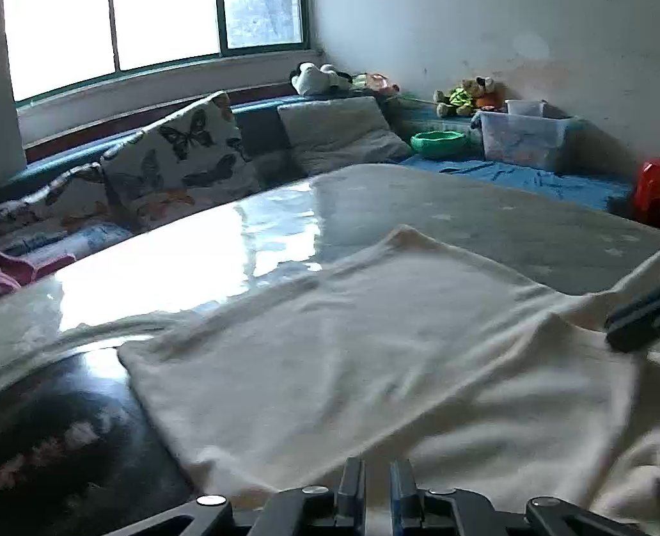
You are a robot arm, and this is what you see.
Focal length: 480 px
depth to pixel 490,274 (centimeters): 36.6
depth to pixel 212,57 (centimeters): 277.3
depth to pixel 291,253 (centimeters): 46.6
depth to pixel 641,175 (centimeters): 156.0
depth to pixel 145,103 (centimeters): 246.3
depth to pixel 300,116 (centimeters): 223.3
